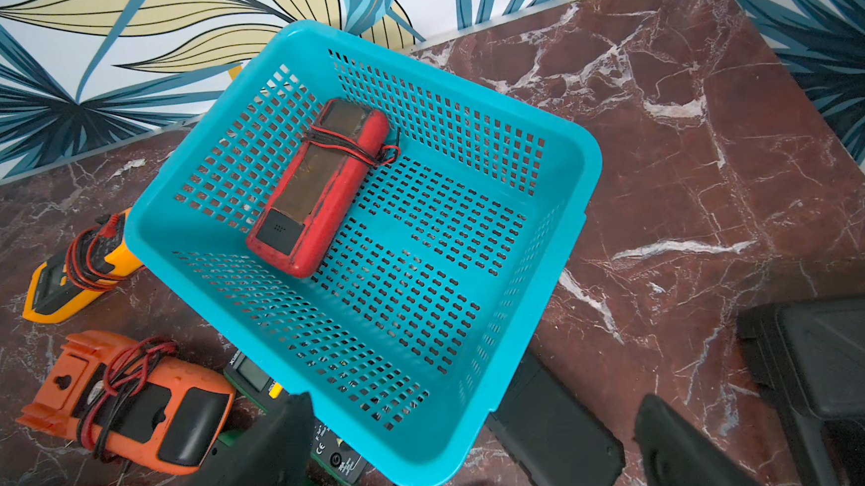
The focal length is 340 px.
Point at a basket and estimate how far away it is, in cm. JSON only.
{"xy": [568, 170], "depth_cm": 28.0}
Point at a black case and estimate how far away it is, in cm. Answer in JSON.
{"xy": [851, 392], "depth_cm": 21.9}
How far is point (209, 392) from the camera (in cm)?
31.1
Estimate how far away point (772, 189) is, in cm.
33.3
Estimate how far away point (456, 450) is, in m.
0.204
